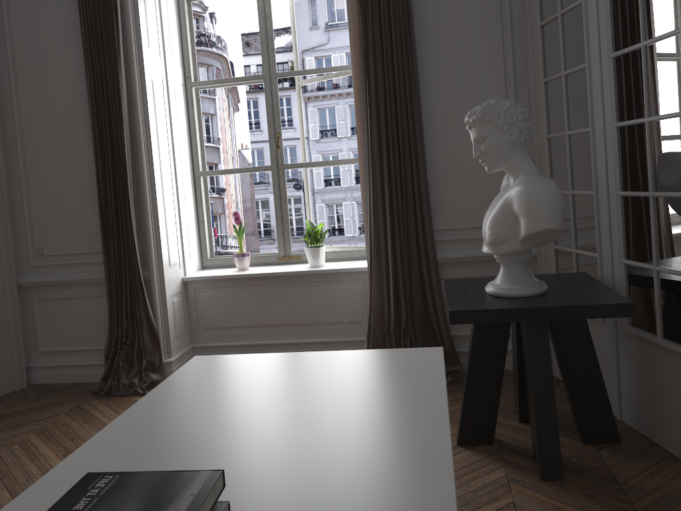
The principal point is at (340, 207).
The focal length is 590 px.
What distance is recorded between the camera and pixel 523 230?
8.28 feet

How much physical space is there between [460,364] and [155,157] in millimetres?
2560

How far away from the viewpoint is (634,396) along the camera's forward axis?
290cm

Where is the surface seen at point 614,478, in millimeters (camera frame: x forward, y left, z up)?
(2481, -1158, -1143)

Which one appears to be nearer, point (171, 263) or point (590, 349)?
point (590, 349)

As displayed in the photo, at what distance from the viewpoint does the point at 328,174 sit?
300 inches

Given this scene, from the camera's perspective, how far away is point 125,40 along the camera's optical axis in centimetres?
417

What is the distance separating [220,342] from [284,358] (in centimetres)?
272

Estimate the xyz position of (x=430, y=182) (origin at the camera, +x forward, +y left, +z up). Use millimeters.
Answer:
(3933, -603, 168)

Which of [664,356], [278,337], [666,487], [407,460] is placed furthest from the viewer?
[278,337]

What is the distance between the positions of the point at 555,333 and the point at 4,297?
3.75 meters

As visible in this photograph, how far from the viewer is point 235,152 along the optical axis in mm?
7641

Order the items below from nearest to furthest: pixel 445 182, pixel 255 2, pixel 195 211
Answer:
1. pixel 445 182
2. pixel 195 211
3. pixel 255 2

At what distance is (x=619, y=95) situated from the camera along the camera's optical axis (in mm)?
2810

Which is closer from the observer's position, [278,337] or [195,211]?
[278,337]

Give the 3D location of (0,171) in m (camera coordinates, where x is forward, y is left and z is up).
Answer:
(4.26, 2.47, 0.26)

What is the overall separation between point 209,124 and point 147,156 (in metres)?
3.50

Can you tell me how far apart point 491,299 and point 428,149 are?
149 cm

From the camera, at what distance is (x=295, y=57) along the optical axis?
517cm

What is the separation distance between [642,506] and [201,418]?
1.79 m

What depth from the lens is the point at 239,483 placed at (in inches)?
47.3

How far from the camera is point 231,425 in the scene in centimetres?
150

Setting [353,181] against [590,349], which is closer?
[590,349]
